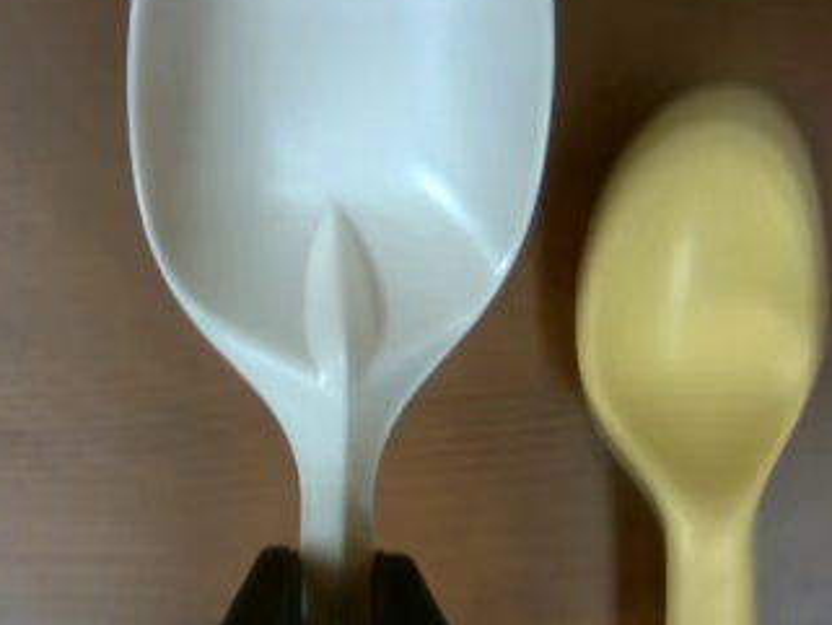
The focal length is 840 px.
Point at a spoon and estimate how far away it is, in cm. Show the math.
Pixel: (701, 286)
Edge pixels: (600, 418), (797, 418)
Span in pixels = 797 - 600 = 197 px
True span ≈ 2.5 cm
Distance from the camera = focal length * true span / span in pixels = 840 * 2.5 / 197 = 10.7 cm
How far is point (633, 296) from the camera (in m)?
0.110
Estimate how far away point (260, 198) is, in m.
0.111
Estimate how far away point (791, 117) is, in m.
0.118
